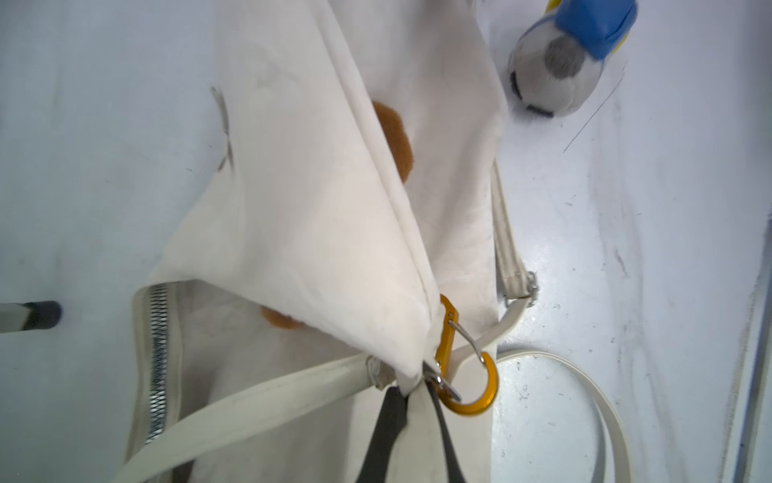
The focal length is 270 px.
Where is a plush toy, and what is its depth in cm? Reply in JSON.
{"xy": [559, 56], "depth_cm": 17.0}
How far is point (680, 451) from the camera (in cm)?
17.8
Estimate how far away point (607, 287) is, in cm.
18.9
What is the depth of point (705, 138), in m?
0.21
